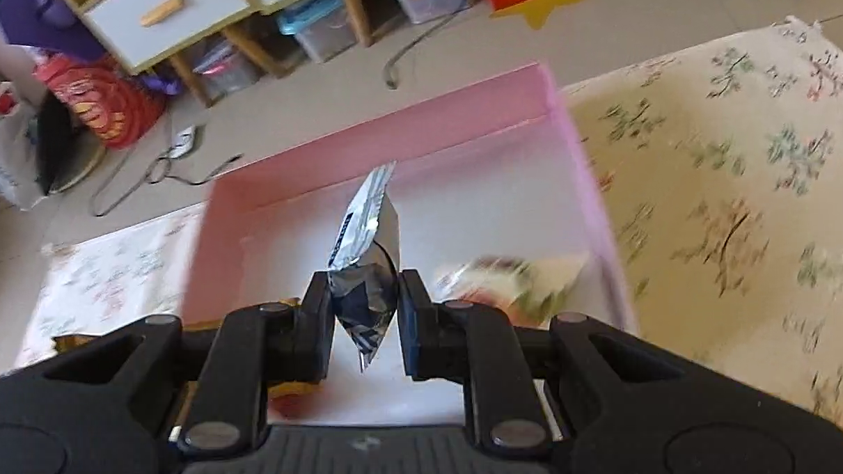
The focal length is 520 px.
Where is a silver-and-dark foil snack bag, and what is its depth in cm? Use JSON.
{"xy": [362, 267], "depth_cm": 11.9}
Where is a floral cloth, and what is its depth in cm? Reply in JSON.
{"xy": [760, 179], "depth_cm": 22.0}
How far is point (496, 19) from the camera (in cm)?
95.7
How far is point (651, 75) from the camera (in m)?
0.30
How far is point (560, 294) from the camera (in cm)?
20.1
